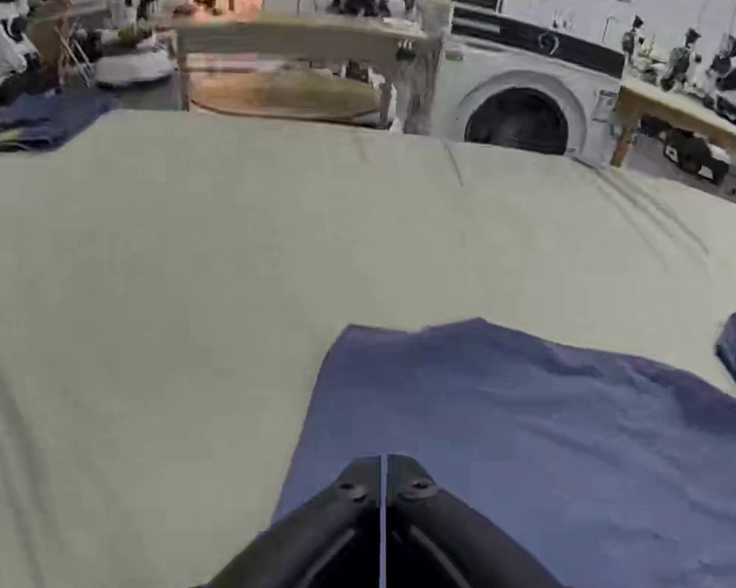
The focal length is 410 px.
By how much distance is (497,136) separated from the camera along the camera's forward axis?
1.192m

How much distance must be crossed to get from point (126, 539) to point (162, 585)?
1.36 inches

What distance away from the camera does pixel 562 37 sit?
37.38 inches

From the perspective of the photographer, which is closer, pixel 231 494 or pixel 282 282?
pixel 231 494

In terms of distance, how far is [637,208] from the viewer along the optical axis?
63.9 centimetres

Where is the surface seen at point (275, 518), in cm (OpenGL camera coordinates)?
(-5.3, -12.9, -21.3)

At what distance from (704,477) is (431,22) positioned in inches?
51.00

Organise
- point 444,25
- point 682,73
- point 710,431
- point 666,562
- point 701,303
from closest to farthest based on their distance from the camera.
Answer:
point 666,562, point 710,431, point 701,303, point 444,25, point 682,73

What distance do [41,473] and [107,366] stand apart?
9.7cm

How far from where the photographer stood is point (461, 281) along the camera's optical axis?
409 mm

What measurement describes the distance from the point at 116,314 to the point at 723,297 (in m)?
0.735

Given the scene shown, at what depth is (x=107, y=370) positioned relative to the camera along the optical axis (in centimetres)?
26.7

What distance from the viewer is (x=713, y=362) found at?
0.350 metres

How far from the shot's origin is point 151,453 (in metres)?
0.228

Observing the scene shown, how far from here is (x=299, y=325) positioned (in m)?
0.333

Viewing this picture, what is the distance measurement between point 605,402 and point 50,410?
41.8 cm

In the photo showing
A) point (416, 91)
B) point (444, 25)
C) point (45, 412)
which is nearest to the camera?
point (45, 412)

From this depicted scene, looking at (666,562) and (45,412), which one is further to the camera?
(45,412)

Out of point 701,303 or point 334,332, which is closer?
point 334,332

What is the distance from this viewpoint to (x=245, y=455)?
0.241 metres

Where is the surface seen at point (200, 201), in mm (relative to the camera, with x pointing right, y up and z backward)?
(-202, 109, -466)

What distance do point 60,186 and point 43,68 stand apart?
3119mm

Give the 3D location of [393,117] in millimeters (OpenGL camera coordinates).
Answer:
(88, 630, -1391)
